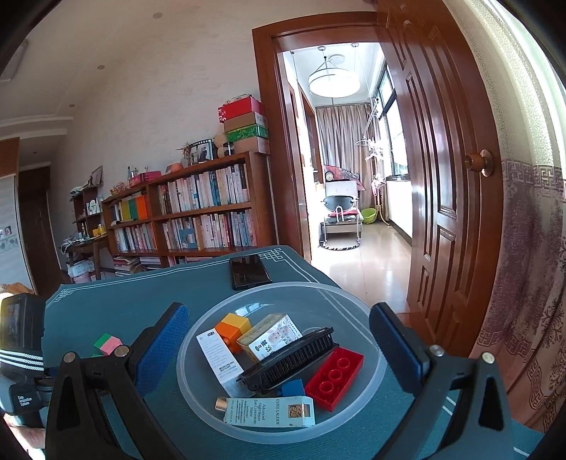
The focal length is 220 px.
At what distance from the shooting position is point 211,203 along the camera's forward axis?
1.23 meters

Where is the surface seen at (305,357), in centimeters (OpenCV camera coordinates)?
(2.4, 10.7, 18.1)

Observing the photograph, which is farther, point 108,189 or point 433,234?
point 108,189

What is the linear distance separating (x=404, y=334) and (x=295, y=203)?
120.7cm

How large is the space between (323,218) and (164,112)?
2531mm

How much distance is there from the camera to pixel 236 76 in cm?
110.7

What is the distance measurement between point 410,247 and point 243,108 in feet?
8.71

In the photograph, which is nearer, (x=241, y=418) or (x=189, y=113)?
(x=241, y=418)

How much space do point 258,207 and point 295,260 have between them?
64.6cm

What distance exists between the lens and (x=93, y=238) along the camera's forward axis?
1636mm

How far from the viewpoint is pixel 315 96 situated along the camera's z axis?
3675 millimetres

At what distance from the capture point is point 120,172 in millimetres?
1610

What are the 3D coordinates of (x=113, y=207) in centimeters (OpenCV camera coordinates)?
(-156.2, -32.1, 159.7)

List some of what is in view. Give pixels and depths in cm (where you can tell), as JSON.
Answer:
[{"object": "black brush", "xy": [290, 360], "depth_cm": 17.3}, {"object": "clear bowl", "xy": [283, 293]}]

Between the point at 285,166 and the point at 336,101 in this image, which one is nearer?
the point at 285,166

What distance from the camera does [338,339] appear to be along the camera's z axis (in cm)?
23.4

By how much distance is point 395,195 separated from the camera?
11.522 ft

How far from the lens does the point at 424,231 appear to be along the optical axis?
0.96 meters
